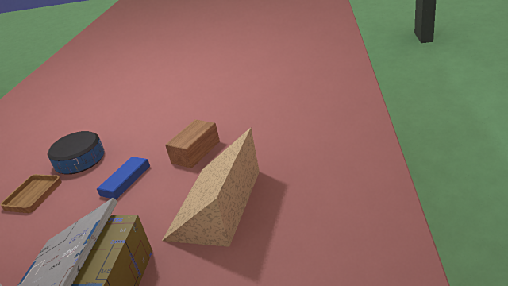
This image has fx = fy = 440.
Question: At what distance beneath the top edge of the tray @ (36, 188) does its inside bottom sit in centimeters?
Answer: 0.8 cm

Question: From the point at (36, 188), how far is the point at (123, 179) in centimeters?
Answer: 15.6 cm

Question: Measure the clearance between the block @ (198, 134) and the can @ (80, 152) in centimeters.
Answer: 13.1 cm

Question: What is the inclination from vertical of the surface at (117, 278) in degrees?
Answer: 0 degrees

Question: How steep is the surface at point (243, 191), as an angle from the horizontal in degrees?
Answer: 90 degrees

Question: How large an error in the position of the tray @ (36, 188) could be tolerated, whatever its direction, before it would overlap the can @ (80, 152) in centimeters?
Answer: 1.2 cm

